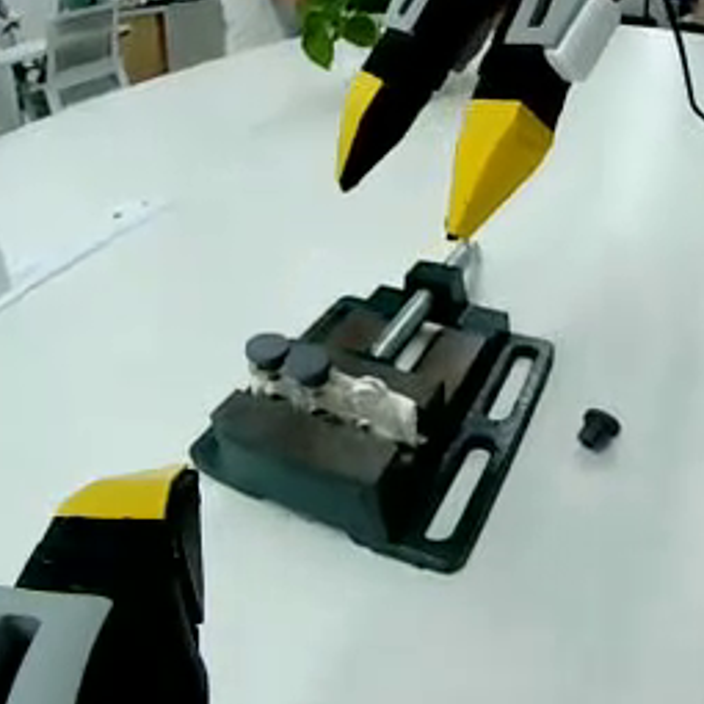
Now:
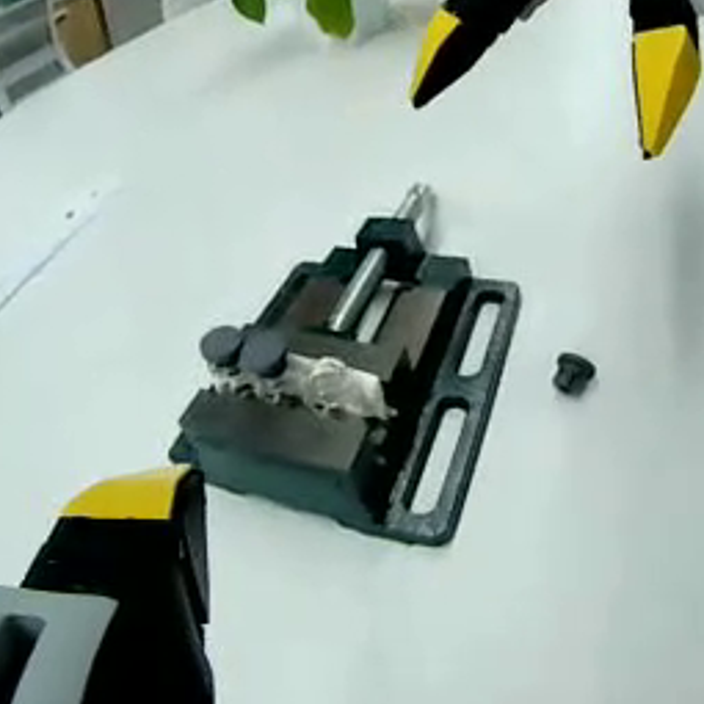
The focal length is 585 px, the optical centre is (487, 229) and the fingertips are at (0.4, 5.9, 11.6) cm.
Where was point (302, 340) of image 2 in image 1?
[344, 359]
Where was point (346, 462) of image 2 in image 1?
[372, 477]
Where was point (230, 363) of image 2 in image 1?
[272, 367]
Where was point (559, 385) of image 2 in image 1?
[583, 439]
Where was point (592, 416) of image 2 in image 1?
[613, 470]
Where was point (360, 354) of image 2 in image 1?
[399, 380]
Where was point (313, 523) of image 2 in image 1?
[327, 535]
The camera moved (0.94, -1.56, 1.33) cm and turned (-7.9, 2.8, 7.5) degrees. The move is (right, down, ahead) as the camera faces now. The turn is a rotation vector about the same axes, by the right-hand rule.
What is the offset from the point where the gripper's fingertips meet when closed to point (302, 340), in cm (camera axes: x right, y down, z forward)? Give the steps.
Match in image 1: (344, 359)
Lens distortion: small
Without the rotation = (344, 359) rotated by (7.9, -2.8, -7.5) degrees = (330, 297)
Shift in y = 297 - 340 = -43 px
Pixels from centre = 297 - 229 = 68 px
Depth = (focal length × move down - pixels from centre × move ahead) / shift = (585 × (-1.56) - 68 × 1.33) / (-43) = (-912.6 - 90.44) / (-43) = -1003.04 / (-43) = 23.3 cm
Right of the camera ≈ -7.8 cm
Down from the camera ≈ 4.7 cm
From the fingertips = (right, down, depth) - fingertips = (-7.8, 4.7, 23.3) - (0.4, 5.9, 11.6) = (-8.2, -1.2, 11.7) cm
Is that point where the fingertips would close? no
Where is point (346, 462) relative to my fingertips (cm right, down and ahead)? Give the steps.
Match in image 1: (372, 477)
Lens distortion: large, but it mostly cancels out here
Without the rotation = (372, 477) rotated by (7.9, -2.8, -7.5) degrees = (375, 402)
Shift in y = 402 - 462 = -60 px
Pixels from centre = 402 - 229 = 173 px
Depth = (focal length × move down - pixels from centre × move ahead) / shift = (585 × (-1.56) - 173 × 1.33) / (-60) = (-912.6 - 230.09) / (-60) = -1142.69 / (-60) = 19.0 cm
Right of the camera ≈ -5.0 cm
Down from the camera ≈ 8.2 cm
From the fingertips = (right, down, depth) - fingertips = (-5.0, 8.2, 19.0) - (0.4, 5.9, 11.6) = (-5.4, 2.3, 7.4) cm
Is that point where the fingertips would close? no
